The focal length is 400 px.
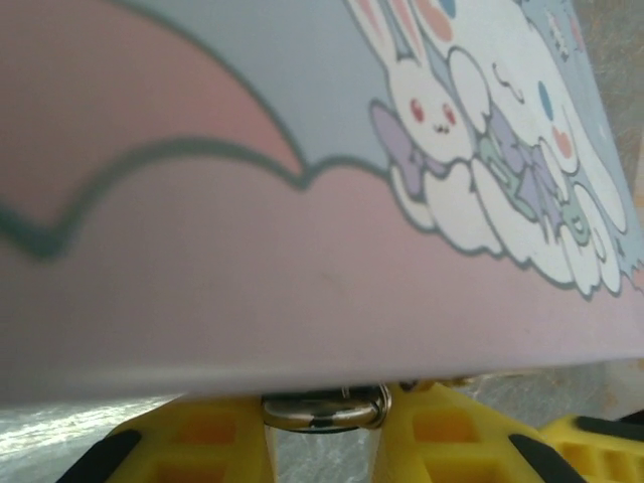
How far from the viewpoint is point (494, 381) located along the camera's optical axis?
11.72 inches

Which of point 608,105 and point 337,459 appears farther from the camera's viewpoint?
point 608,105

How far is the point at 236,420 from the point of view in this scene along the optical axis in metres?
0.07

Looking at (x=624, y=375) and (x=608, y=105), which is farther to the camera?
(x=624, y=375)

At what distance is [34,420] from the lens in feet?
0.37

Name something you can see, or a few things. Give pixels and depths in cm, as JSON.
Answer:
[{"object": "padlock", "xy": [325, 408], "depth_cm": 6.8}]

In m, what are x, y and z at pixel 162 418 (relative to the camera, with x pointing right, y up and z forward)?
(-0.027, -0.030, 0.068)

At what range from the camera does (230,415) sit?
0.07 m

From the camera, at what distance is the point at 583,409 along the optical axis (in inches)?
17.95

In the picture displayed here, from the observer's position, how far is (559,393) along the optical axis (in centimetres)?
39.7

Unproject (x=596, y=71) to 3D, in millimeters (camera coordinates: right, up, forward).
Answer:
(252, 154, 354)

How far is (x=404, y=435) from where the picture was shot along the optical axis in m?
0.07

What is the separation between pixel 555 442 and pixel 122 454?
0.14 m

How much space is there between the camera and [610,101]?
38.7 centimetres

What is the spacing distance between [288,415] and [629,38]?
1.700ft
